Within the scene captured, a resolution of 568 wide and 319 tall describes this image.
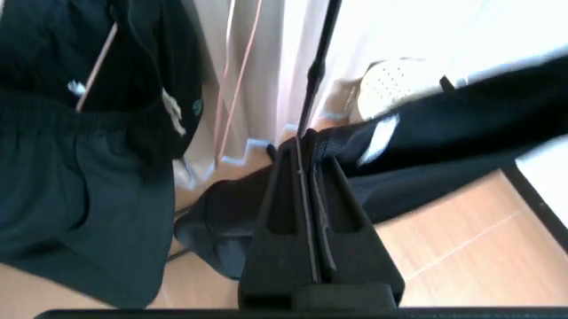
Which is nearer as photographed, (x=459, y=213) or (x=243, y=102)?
(x=243, y=102)

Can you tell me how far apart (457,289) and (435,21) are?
1080mm

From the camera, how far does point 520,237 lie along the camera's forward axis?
1294 mm

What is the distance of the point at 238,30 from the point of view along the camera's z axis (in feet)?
2.48

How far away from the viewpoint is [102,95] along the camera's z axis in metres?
0.37

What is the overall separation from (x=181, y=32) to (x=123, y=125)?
294 millimetres

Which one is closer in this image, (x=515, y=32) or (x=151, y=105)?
(x=151, y=105)

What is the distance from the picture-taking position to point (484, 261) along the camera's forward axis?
1.25 metres

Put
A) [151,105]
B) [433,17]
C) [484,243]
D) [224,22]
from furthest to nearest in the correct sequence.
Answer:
1. [484,243]
2. [433,17]
3. [224,22]
4. [151,105]

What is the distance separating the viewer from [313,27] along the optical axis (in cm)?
84.8

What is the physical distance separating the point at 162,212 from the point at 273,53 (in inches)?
20.13

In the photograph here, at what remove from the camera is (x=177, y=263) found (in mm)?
1223

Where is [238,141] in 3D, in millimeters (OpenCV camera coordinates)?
(-188, -77, 1203)

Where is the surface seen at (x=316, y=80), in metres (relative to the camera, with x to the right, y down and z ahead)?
(0.067, -0.163, 0.591)

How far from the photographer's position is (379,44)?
3.449 feet

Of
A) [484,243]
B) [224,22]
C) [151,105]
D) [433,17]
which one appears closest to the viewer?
[151,105]

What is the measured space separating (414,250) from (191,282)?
0.96 metres

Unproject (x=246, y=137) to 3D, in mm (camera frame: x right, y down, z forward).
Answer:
(-168, -99, 1303)

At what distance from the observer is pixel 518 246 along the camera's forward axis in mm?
1277

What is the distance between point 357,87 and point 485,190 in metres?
0.80

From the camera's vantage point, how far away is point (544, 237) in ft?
4.26

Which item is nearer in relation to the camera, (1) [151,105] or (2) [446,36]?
(1) [151,105]

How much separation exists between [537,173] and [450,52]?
0.66 meters
